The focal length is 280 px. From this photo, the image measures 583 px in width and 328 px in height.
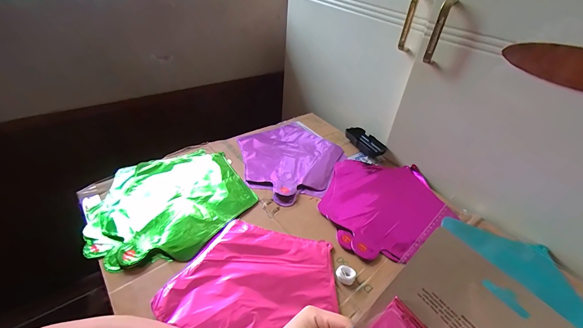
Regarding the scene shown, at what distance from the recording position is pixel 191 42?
0.88 meters

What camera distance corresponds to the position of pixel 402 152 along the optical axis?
2.118 ft

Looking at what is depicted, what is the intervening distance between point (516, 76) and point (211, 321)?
2.330ft

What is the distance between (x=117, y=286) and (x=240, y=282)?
166 millimetres

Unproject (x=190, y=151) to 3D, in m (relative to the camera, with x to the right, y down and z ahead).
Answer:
(-0.221, -0.027, 0.604)

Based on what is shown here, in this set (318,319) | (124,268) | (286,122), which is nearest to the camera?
(318,319)

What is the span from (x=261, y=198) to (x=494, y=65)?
54.1 centimetres

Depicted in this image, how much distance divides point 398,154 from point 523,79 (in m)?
0.28

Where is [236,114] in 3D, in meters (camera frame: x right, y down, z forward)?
(-0.205, -0.185, 1.027)

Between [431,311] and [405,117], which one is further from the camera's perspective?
[405,117]

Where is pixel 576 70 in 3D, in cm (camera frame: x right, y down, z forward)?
(39.7, -13.1, 38.4)

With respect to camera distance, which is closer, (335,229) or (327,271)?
(327,271)

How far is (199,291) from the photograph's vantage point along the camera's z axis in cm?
36.7

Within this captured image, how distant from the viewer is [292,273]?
1.289 ft

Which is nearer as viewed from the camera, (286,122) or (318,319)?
(318,319)

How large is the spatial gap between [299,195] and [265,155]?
0.14 m

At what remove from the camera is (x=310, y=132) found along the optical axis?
0.71 metres

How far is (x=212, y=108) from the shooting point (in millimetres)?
969

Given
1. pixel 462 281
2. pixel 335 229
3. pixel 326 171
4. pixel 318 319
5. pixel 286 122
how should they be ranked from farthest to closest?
1. pixel 286 122
2. pixel 326 171
3. pixel 335 229
4. pixel 318 319
5. pixel 462 281

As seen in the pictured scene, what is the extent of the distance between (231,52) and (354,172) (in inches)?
27.43

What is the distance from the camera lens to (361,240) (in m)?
0.45

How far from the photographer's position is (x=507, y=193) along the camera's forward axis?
59.2 cm

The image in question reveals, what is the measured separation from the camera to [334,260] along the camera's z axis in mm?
420
